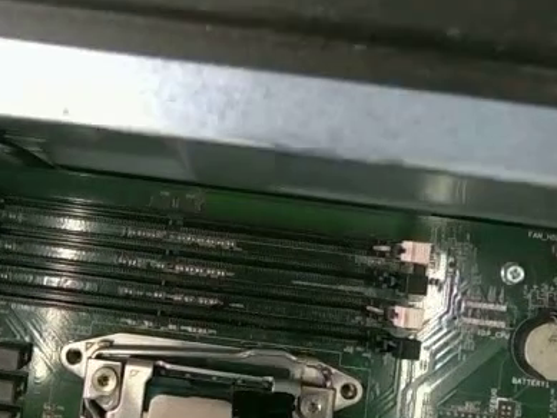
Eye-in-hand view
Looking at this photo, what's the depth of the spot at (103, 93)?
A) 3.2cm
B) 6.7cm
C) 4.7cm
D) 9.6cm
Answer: C
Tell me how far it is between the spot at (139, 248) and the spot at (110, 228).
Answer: 1.2cm
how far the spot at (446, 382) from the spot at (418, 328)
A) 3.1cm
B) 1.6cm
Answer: A
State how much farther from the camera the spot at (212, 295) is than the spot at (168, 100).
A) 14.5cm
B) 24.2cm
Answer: A
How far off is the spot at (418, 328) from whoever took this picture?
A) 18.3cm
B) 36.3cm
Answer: A
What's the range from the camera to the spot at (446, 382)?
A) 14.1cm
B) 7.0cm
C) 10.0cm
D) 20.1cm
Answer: D
